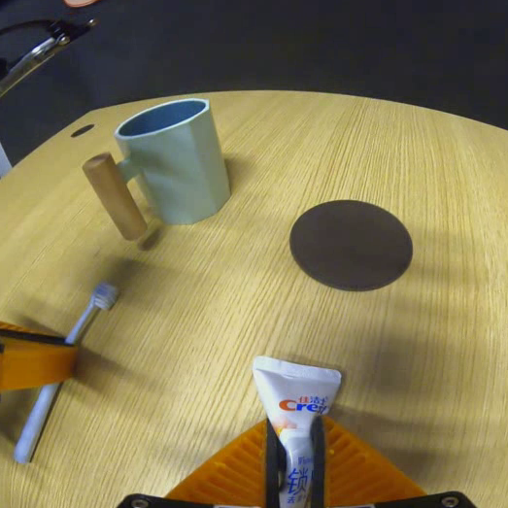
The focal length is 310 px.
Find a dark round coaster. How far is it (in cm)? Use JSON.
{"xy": [352, 245], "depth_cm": 19.5}
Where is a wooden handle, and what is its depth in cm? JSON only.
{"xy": [115, 196], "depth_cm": 15.6}
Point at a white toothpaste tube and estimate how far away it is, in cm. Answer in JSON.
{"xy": [297, 392], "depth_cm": 13.8}
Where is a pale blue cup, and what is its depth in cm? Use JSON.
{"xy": [176, 173], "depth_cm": 17.5}
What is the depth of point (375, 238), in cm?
19.7
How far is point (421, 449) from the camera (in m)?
0.128
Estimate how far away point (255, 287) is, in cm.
18.3
